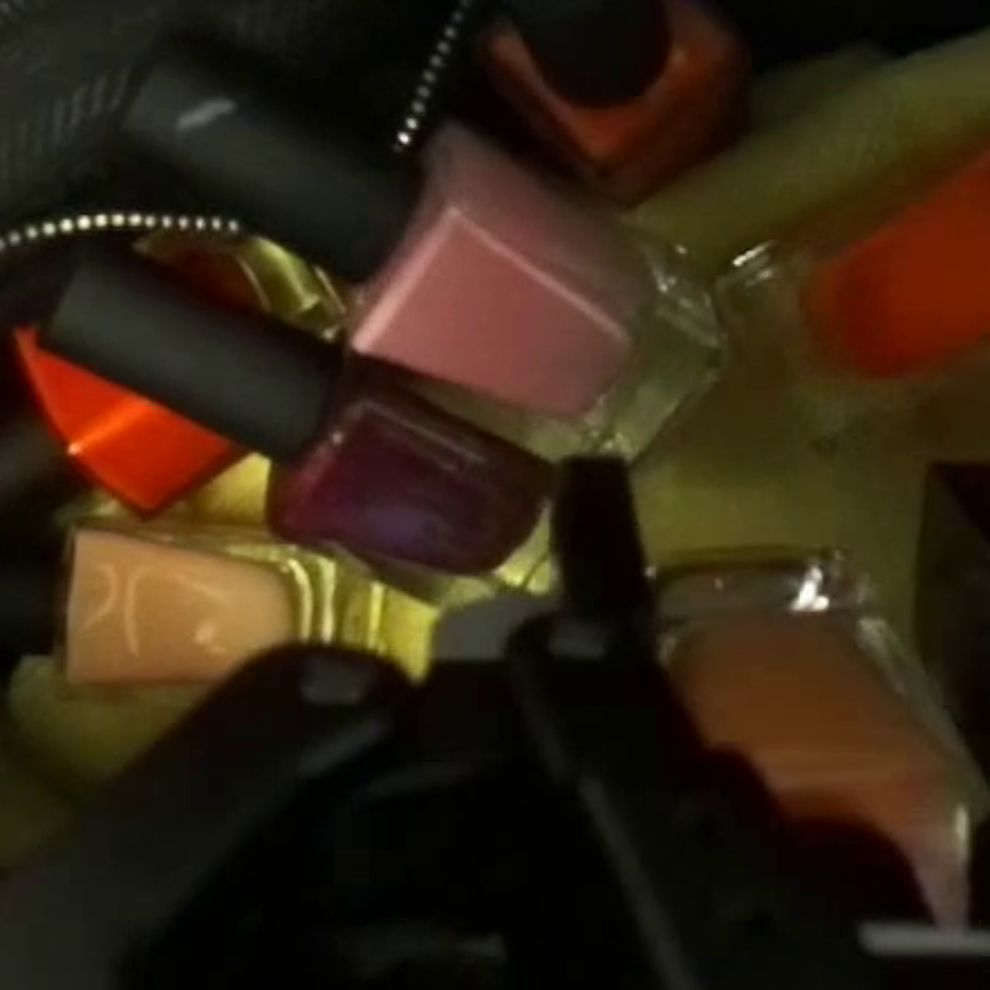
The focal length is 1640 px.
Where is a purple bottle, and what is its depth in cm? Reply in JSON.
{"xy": [222, 377], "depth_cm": 20.8}
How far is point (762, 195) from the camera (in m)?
0.227
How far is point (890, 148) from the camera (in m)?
0.224
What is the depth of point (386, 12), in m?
0.210
